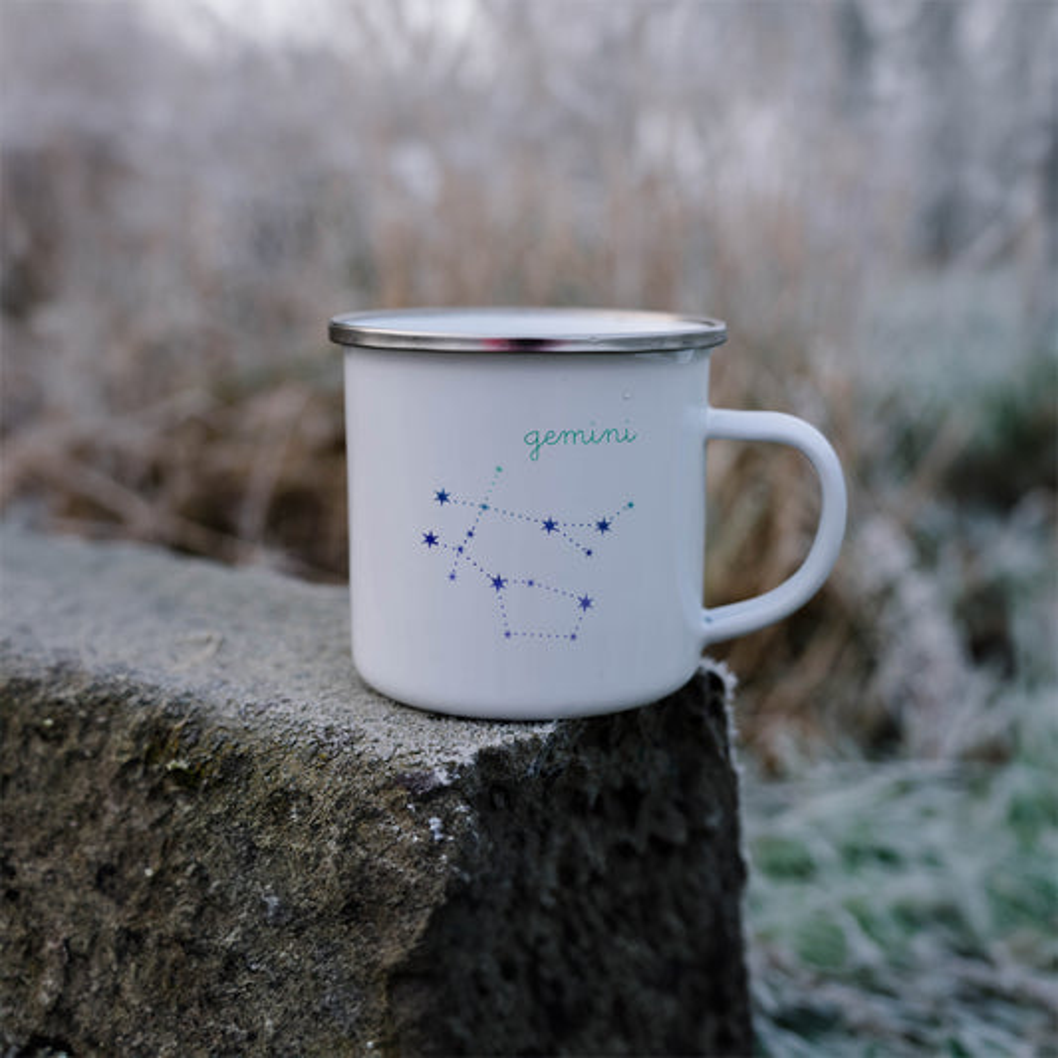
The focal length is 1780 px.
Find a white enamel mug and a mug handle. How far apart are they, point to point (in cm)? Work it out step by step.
White enamel mug: at (544, 507), depth ≈ 37.3 cm
Mug handle: at (824, 530), depth ≈ 40.1 cm
Difference across the image ≈ 6.4 cm
Depth difference = 40.1 − 37.3 = 2.8 cm
Straight-line distance = √(difference across the image² + depth difference²) = √(6.4² + 2.8²) = 7.0 cm
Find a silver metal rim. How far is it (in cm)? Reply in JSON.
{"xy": [523, 344], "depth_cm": 36.2}
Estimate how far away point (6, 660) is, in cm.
45.0
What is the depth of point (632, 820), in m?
0.44
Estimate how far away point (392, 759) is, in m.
0.39
